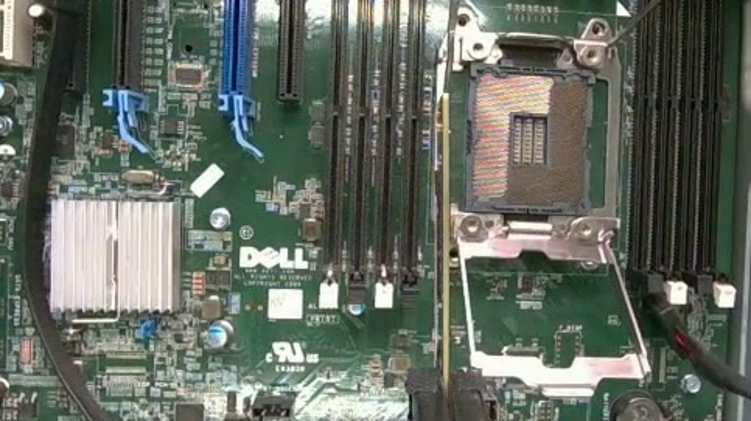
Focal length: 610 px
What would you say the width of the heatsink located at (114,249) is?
4.5 cm.
